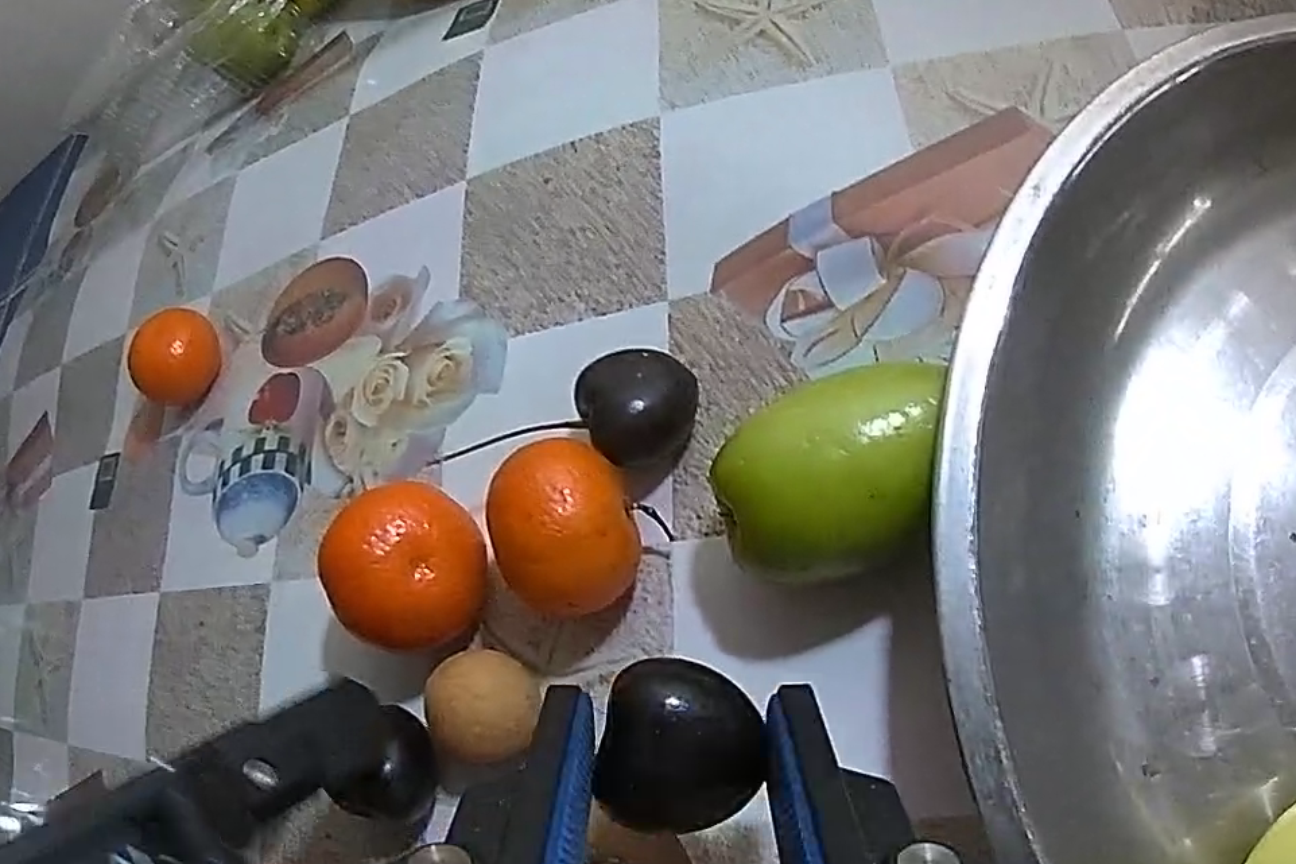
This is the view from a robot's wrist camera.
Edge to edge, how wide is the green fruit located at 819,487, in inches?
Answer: 1.6 inches.
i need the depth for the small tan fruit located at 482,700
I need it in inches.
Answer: 6.7 inches.
